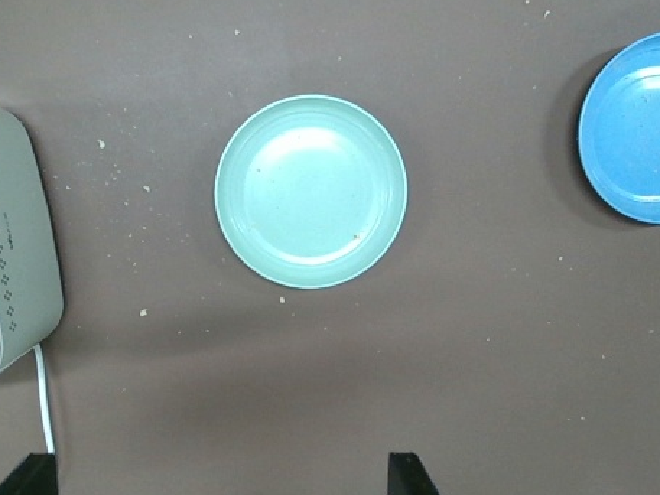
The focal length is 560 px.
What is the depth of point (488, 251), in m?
0.61
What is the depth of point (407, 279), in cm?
61.4
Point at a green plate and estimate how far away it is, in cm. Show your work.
Position in the image: (312, 189)
Endpoints: (214, 192), (406, 192)
Apparent size = 406 - 214 = 192 px
Actual size: about 19.9 cm
Distance = focal length * actual size / apparent size = 560 * 19.9 / 192 = 58.0 cm
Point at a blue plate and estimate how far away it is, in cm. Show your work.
Position in the image: (653, 126)
Endpoints: (647, 36), (647, 222)
Apparent size = 222 - 36 = 186 px
Actual size: about 19.2 cm
Distance = focal length * actual size / apparent size = 560 * 19.2 / 186 = 57.8 cm
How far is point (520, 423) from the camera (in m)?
0.64
